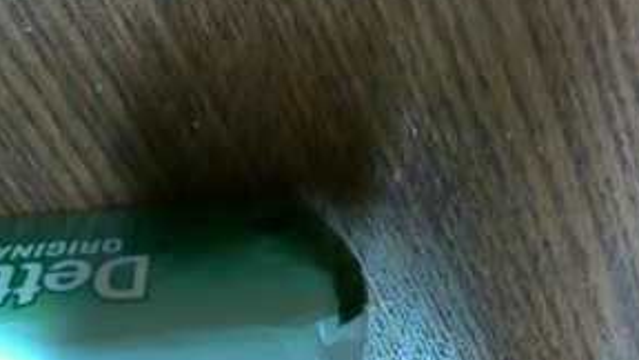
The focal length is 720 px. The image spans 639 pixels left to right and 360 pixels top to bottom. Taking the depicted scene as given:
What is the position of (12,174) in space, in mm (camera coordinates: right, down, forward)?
(-34, -1, 77)

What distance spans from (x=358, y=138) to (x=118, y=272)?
3.1cm

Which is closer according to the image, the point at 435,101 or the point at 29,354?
the point at 29,354

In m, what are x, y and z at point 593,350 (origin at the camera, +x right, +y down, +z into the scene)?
(0.034, 0.022, 0.096)

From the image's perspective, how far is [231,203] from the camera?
0.079 meters

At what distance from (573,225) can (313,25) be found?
39 mm

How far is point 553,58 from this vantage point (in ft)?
0.261

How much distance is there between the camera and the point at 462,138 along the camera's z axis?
0.082 m

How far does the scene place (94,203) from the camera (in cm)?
7.9

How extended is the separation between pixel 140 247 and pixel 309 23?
0.028 meters

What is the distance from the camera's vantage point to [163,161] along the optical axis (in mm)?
78

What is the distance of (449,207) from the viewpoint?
0.279ft

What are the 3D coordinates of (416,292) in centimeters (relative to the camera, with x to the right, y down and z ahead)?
(1.1, 1.4, 9.0)

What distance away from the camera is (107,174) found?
7.8 centimetres

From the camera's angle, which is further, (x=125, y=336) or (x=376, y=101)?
(x=376, y=101)

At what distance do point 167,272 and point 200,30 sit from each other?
0.084ft

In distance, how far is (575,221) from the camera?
3.47 inches

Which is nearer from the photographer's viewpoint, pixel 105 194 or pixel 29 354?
pixel 29 354

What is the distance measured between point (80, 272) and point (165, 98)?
0.021m

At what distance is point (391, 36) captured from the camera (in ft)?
0.249
